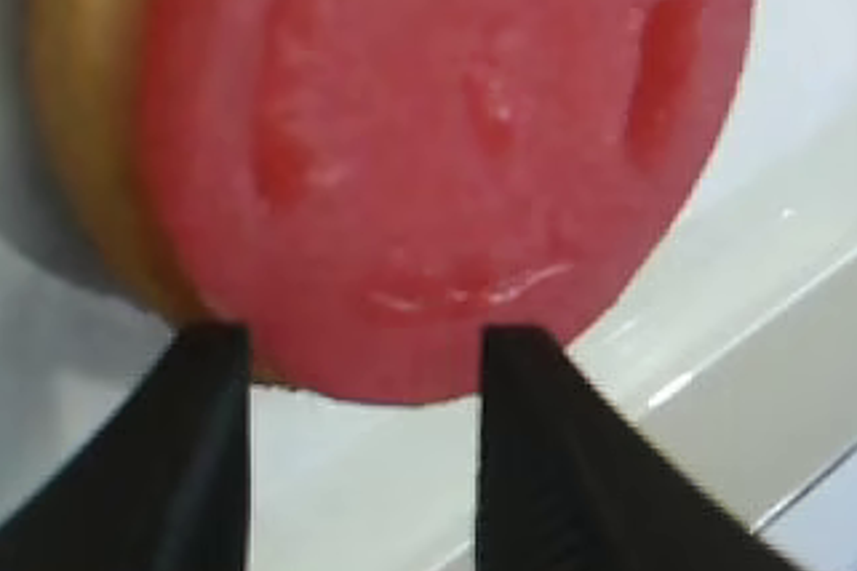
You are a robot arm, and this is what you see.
The TCP must translate sideways to align with the red disc at 452,4, by 0.8 cm to the right.
The gripper's remaining advance to be level with the red disc at 452,4 is 2.7 cm.
In the wrist camera image, the vertical offset of the red disc at 452,4 from the gripper's pointing line is 3.2 cm up.
